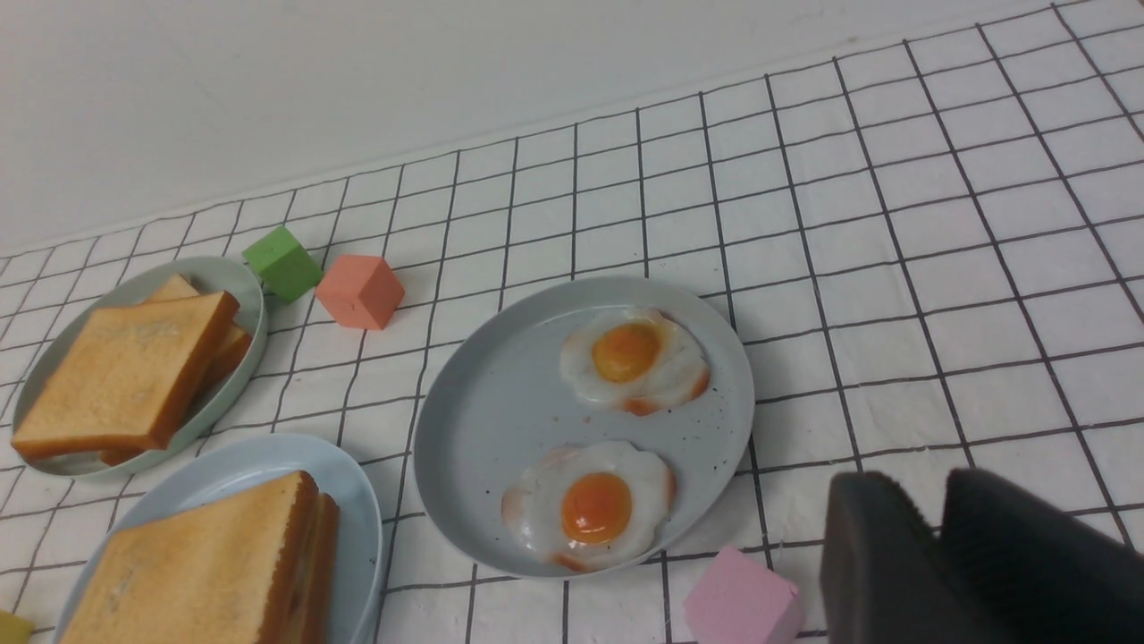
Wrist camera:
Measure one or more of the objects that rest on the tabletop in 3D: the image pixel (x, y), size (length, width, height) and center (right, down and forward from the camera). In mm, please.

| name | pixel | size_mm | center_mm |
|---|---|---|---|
| gray plate | [500, 402] | [183, 167, 15] | [5, 48, 439] |

